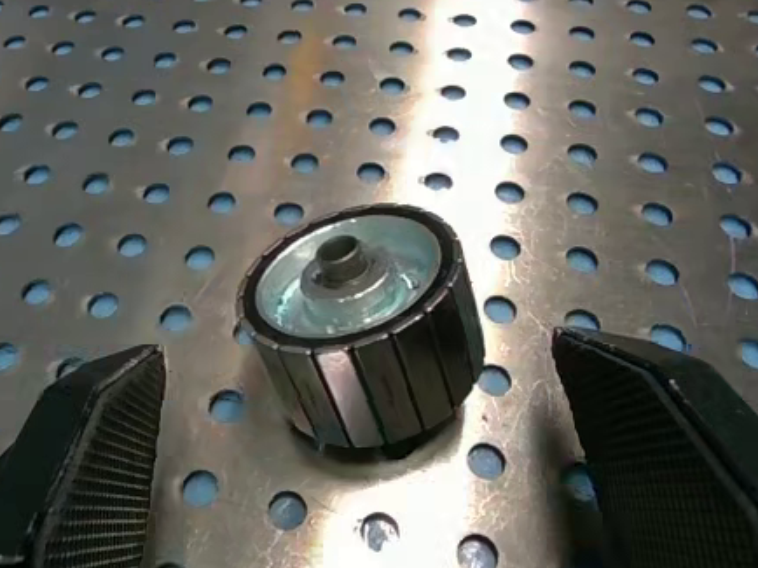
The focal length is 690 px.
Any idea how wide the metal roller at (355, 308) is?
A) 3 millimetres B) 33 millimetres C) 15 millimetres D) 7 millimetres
B) 33 millimetres
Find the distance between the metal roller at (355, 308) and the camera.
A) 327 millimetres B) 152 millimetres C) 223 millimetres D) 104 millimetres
D) 104 millimetres
